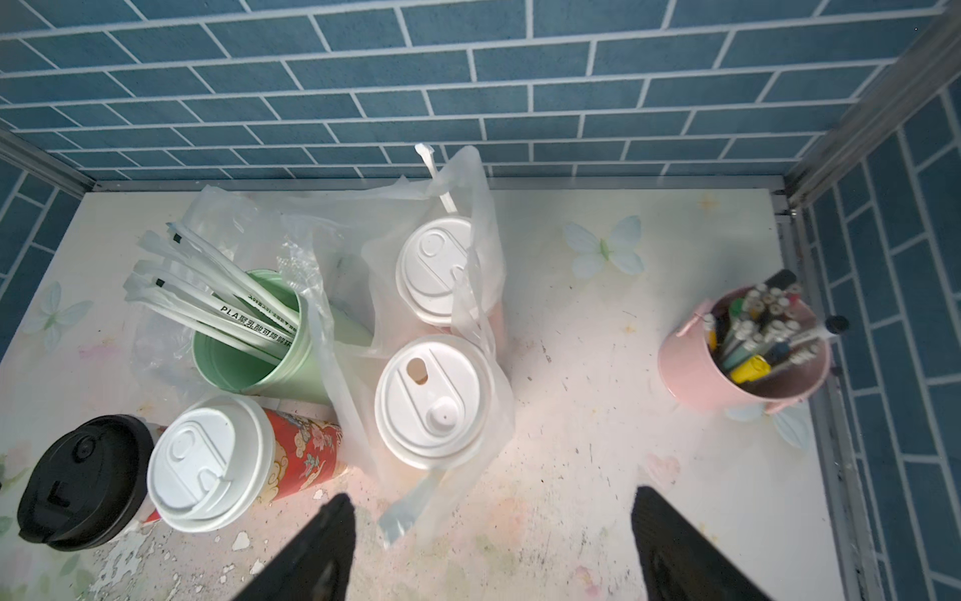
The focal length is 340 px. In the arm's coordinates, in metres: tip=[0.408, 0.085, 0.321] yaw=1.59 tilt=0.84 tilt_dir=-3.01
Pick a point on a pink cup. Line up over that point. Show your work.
Pink cup: pixel (702, 389)
Where the gripper would land: (520, 466)
Offset right in the picture ≈ 0.178 m
Offset up in the picture ≈ 0.068 m
Picture right, in the arm's axes = (cos(yaw), sin(yaw)) = (cos(1.59), sin(1.59)) = (-0.019, 1.000)
Picture up, in the arm's axes = (-sin(yaw), cos(yaw)) = (-1.000, -0.019)
Move = offset right * picture right + offset up * picture up = 0.178 * (-0.019, 1.000) + 0.068 * (-1.000, -0.019) = (-0.071, 0.177) m
New position = tip + move = (0.408, 0.085) + (-0.071, 0.177) = (0.337, 0.262) m
Length of the move = sqrt((-0.071)^2 + 0.177^2) = 0.191 m
Lined up already (within 0.02 m)? 0.191 >= 0.02, so no
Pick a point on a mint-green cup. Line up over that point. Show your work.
Mint-green cup: pixel (228, 368)
Where the gripper would land: (520, 466)
Offset right in the picture ≈ -0.266 m
Offset up in the picture ≈ 0.080 m
Picture right, in the arm's axes = (cos(yaw), sin(yaw)) = (cos(1.59), sin(1.59)) = (-0.019, 1.000)
Picture up, in the arm's axes = (-sin(yaw), cos(yaw)) = (-1.000, -0.019)
Move = offset right * picture right + offset up * picture up = -0.266 * (-0.019, 1.000) + 0.080 * (-1.000, -0.019) = (-0.075, -0.268) m
New position = tip + move = (0.408, 0.085) + (-0.075, -0.268) = (0.333, -0.183) m
Length of the move = sqrt((-0.075)^2 + (-0.268)^2) = 0.278 m
Lined up already (within 0.02 m)? 0.278 >= 0.02, so no
